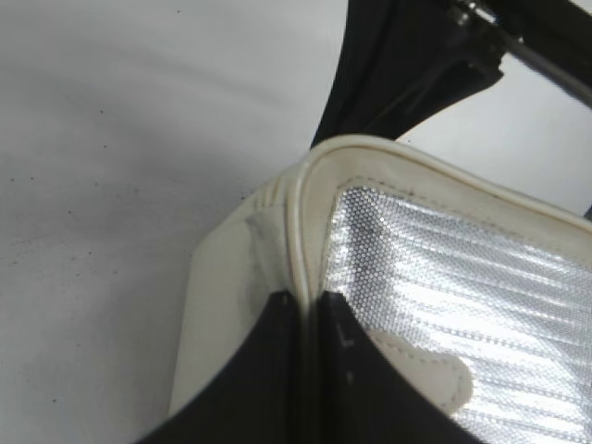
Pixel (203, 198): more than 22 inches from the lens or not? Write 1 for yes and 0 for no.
0
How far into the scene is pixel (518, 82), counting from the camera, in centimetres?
Its depth is about 34.0 centimetres.
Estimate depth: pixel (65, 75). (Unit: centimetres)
The depth is 25.8 centimetres.
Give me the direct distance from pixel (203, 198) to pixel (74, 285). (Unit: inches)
Roughly 3.3 inches.
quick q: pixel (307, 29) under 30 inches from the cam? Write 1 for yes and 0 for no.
1
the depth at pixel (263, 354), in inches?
3.4 inches or so.
